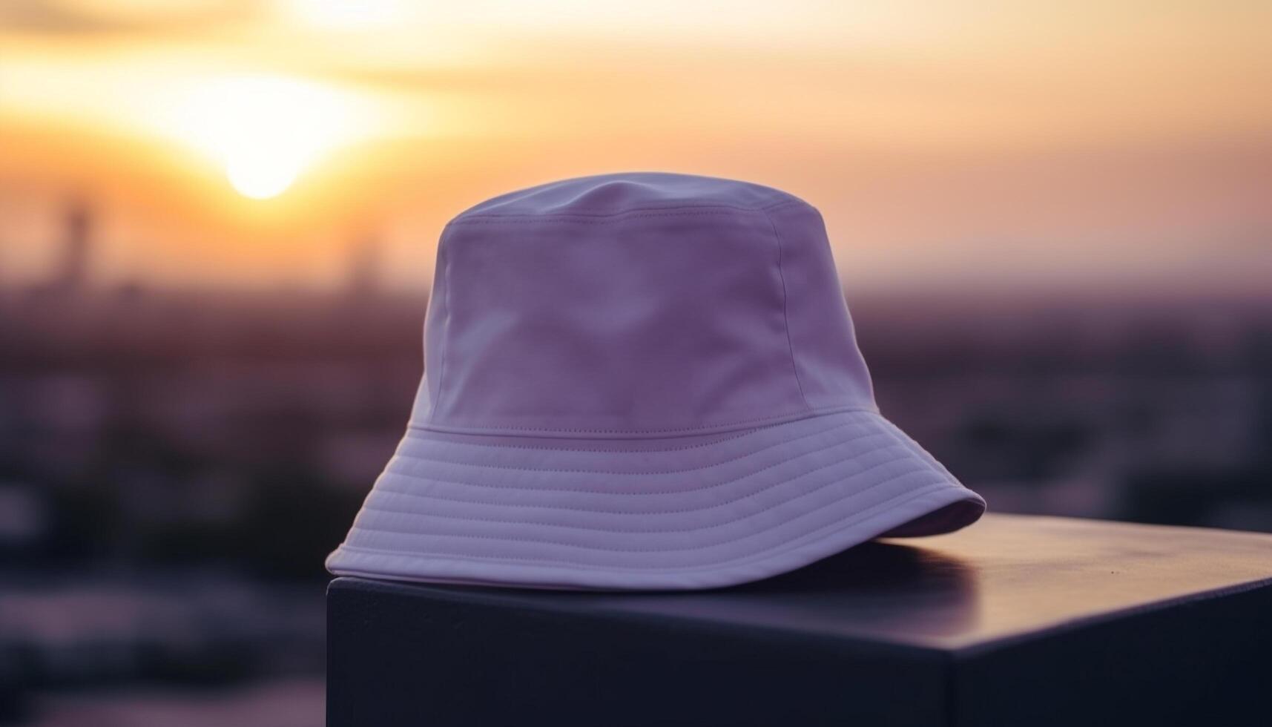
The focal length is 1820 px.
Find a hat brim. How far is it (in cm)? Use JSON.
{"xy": [647, 503], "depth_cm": 78.8}
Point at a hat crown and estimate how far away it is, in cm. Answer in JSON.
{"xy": [638, 311], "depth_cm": 82.3}
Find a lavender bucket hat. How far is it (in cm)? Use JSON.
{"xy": [642, 403], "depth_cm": 81.4}
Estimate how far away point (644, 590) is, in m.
0.776
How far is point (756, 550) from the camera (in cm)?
77.5
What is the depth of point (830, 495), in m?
0.790
